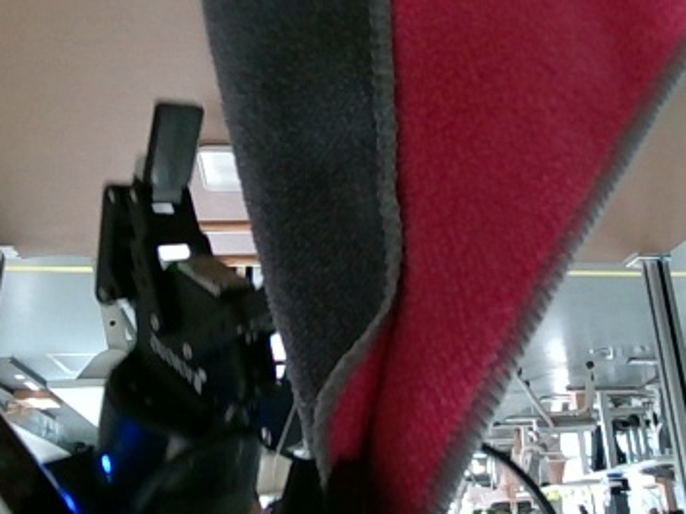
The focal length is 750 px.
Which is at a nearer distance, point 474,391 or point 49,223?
point 474,391

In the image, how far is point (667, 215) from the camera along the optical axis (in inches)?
45.77

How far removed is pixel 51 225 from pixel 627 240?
931 millimetres

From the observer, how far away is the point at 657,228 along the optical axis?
1.213 m

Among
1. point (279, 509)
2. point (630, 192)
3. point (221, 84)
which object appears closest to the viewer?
point (279, 509)

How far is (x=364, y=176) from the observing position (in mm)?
155

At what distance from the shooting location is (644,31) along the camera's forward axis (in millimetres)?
149

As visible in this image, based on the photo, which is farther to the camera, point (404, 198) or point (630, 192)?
point (630, 192)

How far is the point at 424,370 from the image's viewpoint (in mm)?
147

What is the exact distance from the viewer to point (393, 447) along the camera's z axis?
0.149 m

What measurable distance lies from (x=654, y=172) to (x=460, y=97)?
3.185ft

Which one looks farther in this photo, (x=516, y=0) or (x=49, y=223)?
(x=49, y=223)

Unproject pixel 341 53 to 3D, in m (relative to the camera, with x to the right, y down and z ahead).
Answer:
(0.000, -0.043, 0.157)

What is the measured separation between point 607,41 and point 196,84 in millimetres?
710

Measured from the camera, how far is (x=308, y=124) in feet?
0.519

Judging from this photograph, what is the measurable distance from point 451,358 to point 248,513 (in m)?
0.357

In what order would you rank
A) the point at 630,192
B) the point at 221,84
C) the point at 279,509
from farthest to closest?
1. the point at 630,192
2. the point at 221,84
3. the point at 279,509

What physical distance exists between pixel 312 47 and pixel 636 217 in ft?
3.667

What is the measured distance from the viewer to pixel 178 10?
70.0 centimetres

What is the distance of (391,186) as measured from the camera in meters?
0.153

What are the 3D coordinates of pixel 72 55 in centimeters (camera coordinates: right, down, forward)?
(-27.3, -20.4, 76.1)

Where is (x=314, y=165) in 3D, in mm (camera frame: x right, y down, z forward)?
(-6, -19, 158)
